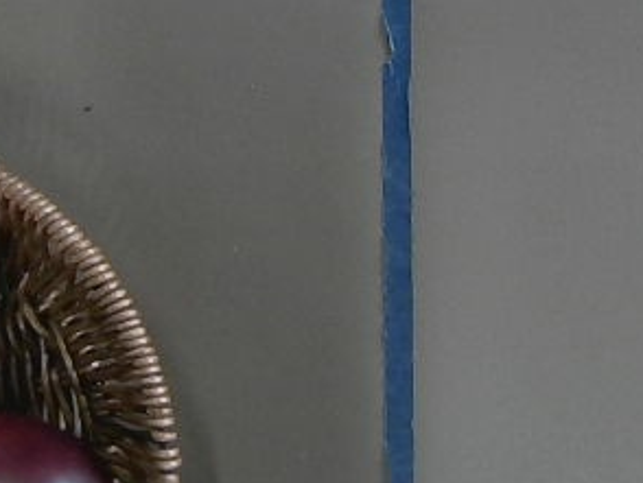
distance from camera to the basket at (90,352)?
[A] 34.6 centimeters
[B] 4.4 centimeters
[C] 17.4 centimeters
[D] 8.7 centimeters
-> A
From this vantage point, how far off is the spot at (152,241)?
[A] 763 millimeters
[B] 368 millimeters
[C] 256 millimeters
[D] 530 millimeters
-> B
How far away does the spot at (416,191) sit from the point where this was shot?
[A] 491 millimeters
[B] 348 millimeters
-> B
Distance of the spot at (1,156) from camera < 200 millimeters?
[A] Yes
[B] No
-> B
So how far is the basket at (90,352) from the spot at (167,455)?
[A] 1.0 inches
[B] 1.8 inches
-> B
